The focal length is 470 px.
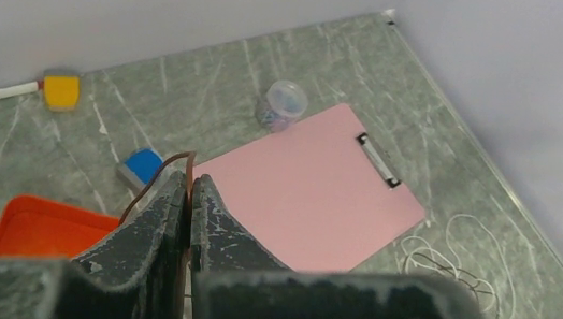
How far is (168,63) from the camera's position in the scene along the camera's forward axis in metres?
0.671

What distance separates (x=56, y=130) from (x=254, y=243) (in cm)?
54.5

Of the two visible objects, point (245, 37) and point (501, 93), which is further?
point (501, 93)

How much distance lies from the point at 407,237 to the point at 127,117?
44.1cm

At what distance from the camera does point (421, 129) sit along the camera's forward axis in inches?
32.94

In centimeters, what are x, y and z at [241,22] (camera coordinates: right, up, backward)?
(-6.3, 21.3, -70.6)

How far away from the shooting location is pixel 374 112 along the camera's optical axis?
806 millimetres

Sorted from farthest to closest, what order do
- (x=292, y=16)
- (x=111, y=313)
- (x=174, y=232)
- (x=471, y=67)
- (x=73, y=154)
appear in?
(x=471, y=67), (x=292, y=16), (x=73, y=154), (x=174, y=232), (x=111, y=313)

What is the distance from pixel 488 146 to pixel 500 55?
0.564ft

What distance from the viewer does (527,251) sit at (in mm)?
814

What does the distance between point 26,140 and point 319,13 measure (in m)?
0.530

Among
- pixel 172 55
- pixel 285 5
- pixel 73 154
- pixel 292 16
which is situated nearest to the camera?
pixel 73 154

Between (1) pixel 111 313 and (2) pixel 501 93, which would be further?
(2) pixel 501 93

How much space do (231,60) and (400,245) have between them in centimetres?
37.3

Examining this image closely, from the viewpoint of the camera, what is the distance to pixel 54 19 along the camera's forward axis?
1.607ft

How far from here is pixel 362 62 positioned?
84.9 centimetres

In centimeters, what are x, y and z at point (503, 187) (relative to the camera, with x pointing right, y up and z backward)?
(37.4, -4.5, -86.0)

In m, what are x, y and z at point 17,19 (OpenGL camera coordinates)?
(-0.287, 0.152, -0.460)

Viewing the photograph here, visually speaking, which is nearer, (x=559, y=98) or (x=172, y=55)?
(x=172, y=55)

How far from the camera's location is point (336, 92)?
0.789 metres

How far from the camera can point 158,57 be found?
66.9 centimetres

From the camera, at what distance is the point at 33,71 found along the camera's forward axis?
0.551 meters

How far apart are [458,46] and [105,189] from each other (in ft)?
2.255
